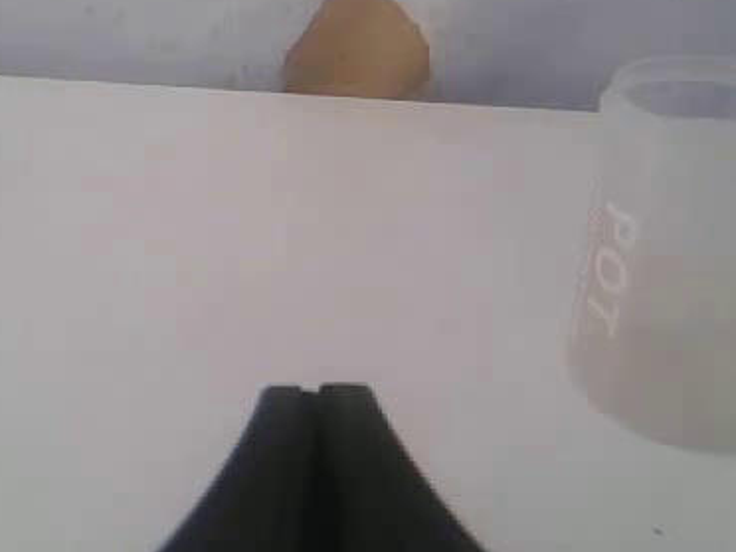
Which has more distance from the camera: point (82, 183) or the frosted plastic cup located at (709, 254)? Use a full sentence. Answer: Out of the frosted plastic cup located at (709, 254) and point (82, 183), the one further from the camera is point (82, 183).
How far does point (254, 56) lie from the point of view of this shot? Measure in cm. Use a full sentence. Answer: Seen from the camera, point (254, 56) lies at a depth of 68.7 cm.
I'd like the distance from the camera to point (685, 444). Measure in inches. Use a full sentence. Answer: The depth of point (685, 444) is 16.0 in.
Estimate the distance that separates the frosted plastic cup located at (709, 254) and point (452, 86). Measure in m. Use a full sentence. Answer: From the frosted plastic cup located at (709, 254) to point (452, 86) it is 0.362 m.
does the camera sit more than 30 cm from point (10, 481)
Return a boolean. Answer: true
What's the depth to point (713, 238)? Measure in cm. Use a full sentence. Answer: Point (713, 238) appears at a camera distance of 37.1 cm.
